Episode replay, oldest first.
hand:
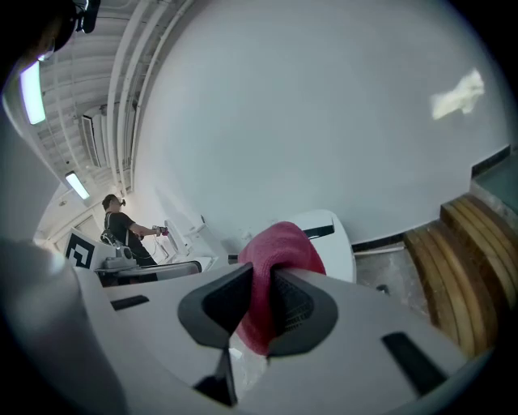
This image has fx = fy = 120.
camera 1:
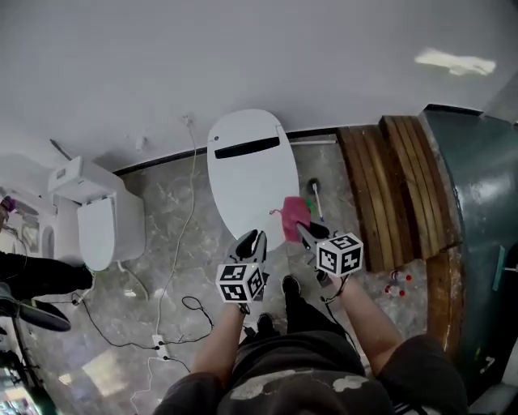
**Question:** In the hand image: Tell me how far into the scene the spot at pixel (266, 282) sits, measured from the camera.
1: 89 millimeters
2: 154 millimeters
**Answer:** 1

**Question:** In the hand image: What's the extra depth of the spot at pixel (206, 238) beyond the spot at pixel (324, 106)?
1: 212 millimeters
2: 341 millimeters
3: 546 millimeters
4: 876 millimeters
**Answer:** 3

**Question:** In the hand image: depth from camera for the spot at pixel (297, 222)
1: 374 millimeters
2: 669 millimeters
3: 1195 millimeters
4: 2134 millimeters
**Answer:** 2

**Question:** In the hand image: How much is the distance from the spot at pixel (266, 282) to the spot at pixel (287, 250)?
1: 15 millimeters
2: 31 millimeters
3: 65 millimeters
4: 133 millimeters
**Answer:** 2

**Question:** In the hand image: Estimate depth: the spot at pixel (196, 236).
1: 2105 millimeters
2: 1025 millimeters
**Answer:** 2

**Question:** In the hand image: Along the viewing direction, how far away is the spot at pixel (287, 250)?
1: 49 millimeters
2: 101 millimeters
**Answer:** 2

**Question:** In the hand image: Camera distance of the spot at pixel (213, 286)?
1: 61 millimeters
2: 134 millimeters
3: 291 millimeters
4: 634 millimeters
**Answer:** 1

